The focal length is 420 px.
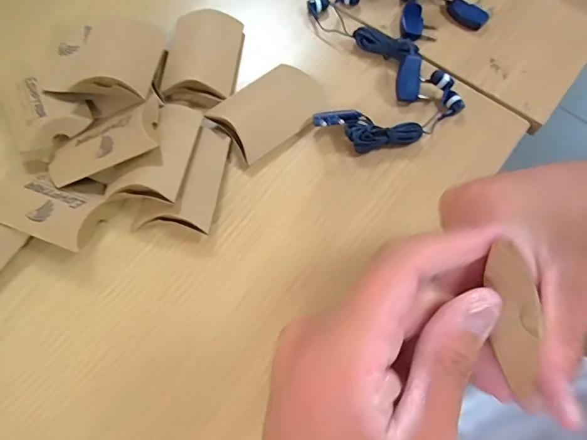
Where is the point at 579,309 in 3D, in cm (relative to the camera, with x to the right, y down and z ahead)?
(11.6, 3.6, 17.1)

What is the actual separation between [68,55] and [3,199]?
127 millimetres

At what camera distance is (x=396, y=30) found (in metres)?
0.367

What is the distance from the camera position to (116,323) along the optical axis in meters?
0.286

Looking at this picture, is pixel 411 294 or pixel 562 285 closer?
pixel 411 294

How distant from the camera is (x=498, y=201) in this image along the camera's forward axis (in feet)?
0.576

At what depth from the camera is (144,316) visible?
28.7cm

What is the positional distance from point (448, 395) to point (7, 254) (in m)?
0.294

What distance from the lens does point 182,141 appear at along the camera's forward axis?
1.031 feet

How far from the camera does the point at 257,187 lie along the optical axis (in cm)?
31.7

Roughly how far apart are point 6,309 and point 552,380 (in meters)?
0.324

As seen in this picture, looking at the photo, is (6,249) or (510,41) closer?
(6,249)

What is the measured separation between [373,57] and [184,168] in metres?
0.186

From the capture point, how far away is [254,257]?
29.6 centimetres

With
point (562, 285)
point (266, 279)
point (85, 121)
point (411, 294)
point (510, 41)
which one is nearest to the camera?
point (411, 294)

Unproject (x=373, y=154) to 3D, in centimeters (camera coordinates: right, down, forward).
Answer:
(6.2, -5.1, 32.8)

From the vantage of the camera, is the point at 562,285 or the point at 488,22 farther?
the point at 488,22

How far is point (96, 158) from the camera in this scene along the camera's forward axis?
0.299 meters

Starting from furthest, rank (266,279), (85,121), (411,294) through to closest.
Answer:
(85,121) → (266,279) → (411,294)

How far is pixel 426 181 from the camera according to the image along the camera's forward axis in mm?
312

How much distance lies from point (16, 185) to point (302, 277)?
21.9 cm

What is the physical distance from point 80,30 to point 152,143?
146 millimetres

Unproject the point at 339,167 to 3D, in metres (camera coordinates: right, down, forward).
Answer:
(0.035, -0.040, 0.321)
